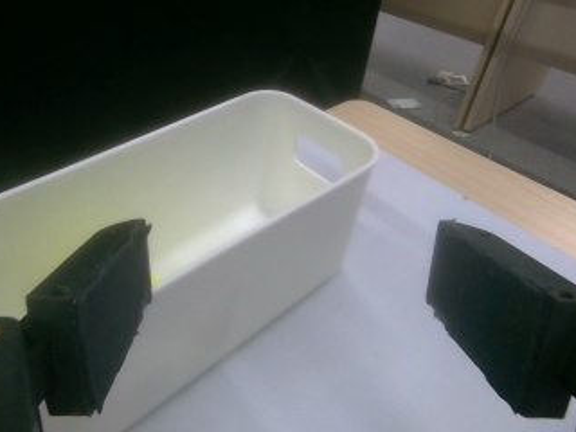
- How far into the scene is the spot at [398, 409], counting from the camera?
- 207 mm.
- Which of these is closer to the viewer: the spot at [161, 90] or the spot at [83, 166]?
- The spot at [83, 166].
- What depth does the camera see the spot at [166, 263] at?
- 263 mm.
- Between the spot at [260, 299] and the spot at [398, 409], what's the distance?
- 91 mm.
- So is the spot at [260, 299] further from the camera than 500 mm, would you say? Return a boolean.
- False
- The spot at [58, 350] is how far from the camera?
- 62 mm.
- Please tell me the depth of the spot at [450, 364] as seen from the camera.
- 227 mm.
- What is the direct line distance between the spot at [83, 166] and the spot at [161, 90]?
- 956 mm.
